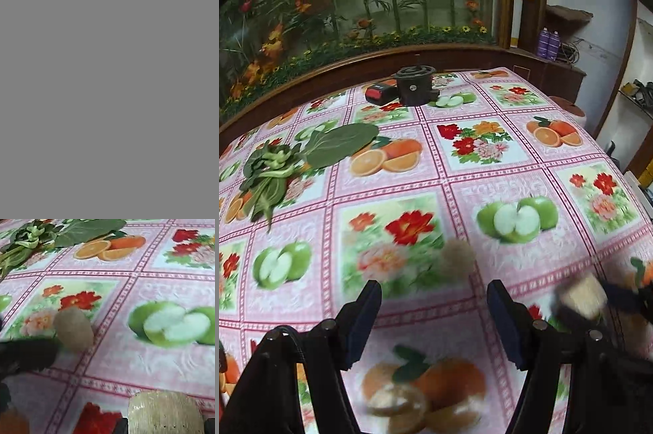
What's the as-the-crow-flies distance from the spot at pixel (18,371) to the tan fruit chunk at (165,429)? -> 7.6 cm
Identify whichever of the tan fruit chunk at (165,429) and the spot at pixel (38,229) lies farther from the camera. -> the spot at pixel (38,229)
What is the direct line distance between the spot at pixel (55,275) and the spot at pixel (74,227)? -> 12.5 cm
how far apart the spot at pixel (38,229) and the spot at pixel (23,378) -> 26.8 cm
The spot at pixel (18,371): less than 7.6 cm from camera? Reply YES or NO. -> NO
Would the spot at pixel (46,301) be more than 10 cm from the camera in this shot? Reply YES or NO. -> YES
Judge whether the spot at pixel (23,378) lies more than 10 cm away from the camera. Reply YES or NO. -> YES
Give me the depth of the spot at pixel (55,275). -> 28.4 cm
